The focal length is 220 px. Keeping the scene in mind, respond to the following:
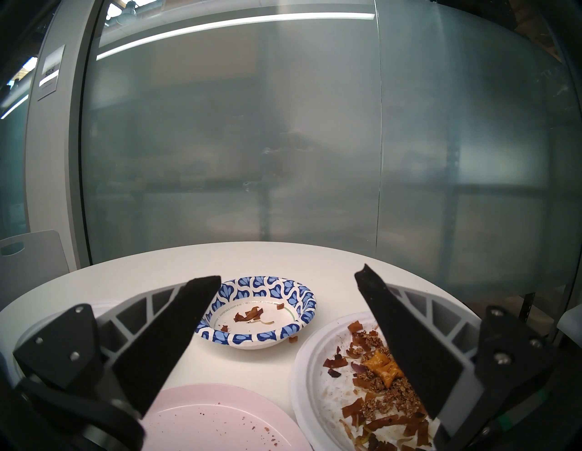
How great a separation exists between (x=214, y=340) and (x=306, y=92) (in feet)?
2.688

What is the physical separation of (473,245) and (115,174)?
157.2 centimetres

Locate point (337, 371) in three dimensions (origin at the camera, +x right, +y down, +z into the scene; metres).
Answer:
(0.056, 0.172, 0.233)

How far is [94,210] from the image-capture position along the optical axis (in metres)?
0.949

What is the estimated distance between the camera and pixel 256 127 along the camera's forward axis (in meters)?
0.814

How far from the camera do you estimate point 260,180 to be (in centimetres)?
84.7

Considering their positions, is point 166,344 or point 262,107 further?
point 262,107

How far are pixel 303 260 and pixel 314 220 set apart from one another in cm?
28.1

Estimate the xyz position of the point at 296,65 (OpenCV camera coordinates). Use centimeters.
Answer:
(3.2, -56.5, 76.0)

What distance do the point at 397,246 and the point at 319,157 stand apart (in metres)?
0.455

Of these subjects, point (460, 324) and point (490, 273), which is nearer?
point (460, 324)

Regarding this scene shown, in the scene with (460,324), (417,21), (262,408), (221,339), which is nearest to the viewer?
(460,324)

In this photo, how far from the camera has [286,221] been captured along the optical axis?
866 mm

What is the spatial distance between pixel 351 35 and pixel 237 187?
71.5 centimetres

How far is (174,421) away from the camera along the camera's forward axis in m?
0.164

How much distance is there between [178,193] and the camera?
891mm

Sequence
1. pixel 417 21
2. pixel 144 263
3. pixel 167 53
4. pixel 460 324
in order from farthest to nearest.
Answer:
pixel 167 53 > pixel 417 21 > pixel 144 263 > pixel 460 324

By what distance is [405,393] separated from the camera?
0.614ft

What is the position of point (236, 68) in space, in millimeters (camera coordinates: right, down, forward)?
(-196, -574, 783)

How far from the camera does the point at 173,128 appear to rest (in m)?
0.846

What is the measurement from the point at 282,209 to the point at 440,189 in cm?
61.0

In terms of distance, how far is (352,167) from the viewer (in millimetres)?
803
